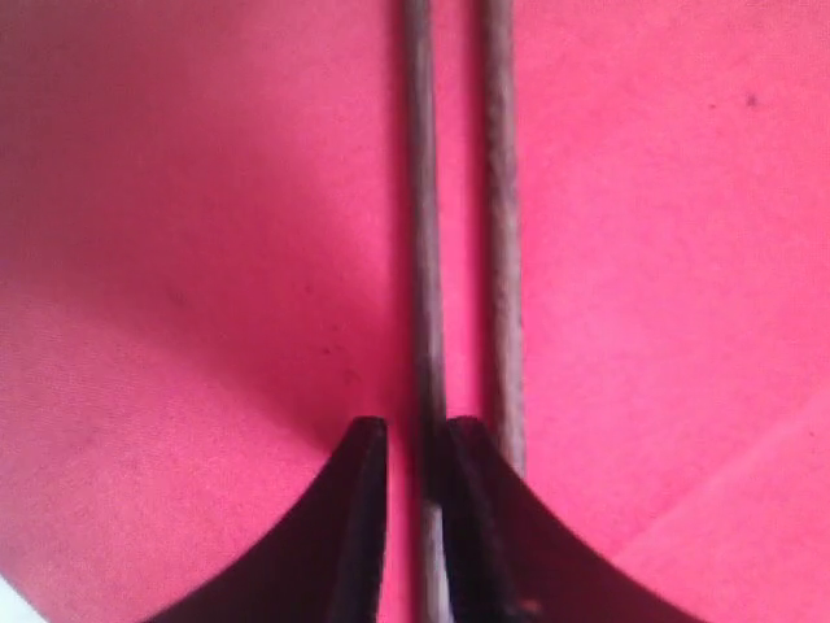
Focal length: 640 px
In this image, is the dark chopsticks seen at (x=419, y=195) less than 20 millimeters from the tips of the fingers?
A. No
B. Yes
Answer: A
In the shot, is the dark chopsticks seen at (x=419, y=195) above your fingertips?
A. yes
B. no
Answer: A
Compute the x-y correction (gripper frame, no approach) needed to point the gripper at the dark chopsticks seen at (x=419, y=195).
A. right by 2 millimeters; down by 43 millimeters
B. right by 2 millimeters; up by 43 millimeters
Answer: B
